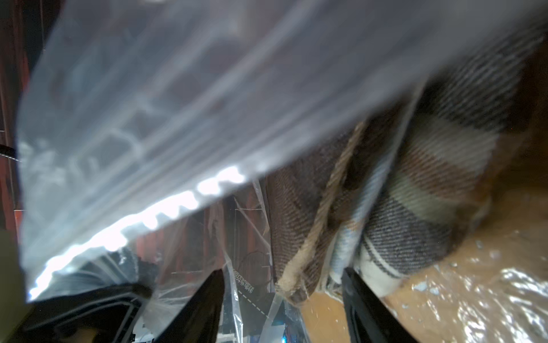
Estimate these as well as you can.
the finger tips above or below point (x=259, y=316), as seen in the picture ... Above
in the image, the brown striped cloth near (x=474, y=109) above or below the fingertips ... Above
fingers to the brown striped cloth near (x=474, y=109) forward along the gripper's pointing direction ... 1.3 centimetres
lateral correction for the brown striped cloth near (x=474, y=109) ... Right
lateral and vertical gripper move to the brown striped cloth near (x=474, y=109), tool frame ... Right: 7.6 centimetres and up: 7.5 centimetres
